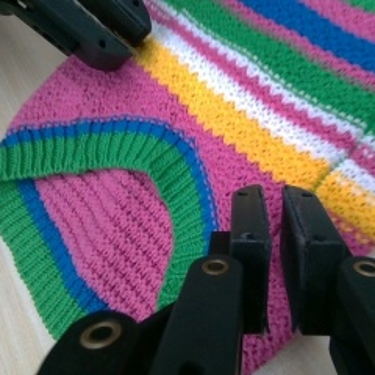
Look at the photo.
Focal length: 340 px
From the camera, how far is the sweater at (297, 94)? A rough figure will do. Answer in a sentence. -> From where the picture was taken, the sweater at (297, 94) is about 11 centimetres away.
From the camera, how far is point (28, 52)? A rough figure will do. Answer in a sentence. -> From where the picture was taken, point (28, 52) is about 21 centimetres away.
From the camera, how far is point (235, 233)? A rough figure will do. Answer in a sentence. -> From where the picture was taken, point (235, 233) is about 7 centimetres away.
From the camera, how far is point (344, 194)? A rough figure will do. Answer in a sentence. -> From where the picture was taken, point (344, 194) is about 9 centimetres away.
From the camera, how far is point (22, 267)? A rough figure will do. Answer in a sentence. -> From where the picture was taken, point (22, 267) is about 15 centimetres away.
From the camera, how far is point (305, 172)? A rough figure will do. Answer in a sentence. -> From where the picture was taken, point (305, 172) is about 10 centimetres away.
